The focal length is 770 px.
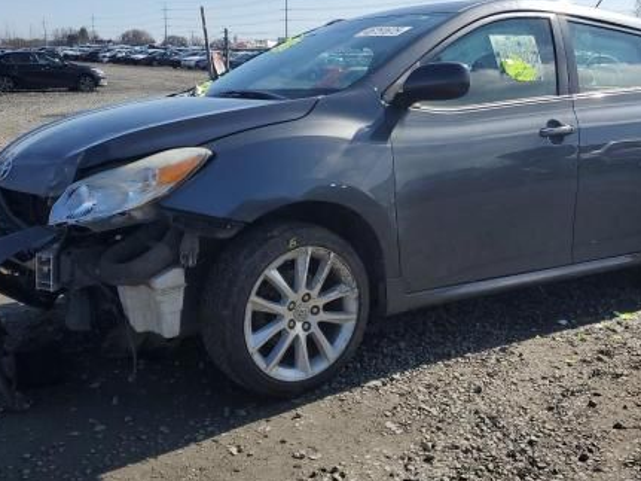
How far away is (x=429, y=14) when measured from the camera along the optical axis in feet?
13.6

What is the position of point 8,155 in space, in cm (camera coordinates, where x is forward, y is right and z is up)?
(376, -152, 41)

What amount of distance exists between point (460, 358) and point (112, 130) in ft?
6.72

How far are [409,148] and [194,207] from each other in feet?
3.70

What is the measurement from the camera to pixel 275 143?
331cm

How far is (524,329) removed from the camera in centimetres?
434

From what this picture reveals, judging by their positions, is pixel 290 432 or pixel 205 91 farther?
pixel 205 91

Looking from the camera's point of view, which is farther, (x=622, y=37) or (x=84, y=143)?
(x=622, y=37)

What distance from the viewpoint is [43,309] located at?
11.4ft

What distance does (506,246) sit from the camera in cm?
401

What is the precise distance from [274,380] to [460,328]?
139cm

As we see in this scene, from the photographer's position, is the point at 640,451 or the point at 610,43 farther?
the point at 610,43

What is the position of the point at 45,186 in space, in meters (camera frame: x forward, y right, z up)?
(3.27, -1.17, 0.23)

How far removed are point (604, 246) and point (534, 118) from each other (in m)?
0.95

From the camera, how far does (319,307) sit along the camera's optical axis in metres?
3.47

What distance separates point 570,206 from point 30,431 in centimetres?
293

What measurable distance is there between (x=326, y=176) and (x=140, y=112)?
1.08m

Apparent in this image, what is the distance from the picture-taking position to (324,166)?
3378 millimetres

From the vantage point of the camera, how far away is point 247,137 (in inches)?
130

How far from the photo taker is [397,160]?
11.8 ft

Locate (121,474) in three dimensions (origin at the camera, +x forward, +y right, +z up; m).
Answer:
(2.90, -0.74, -0.87)
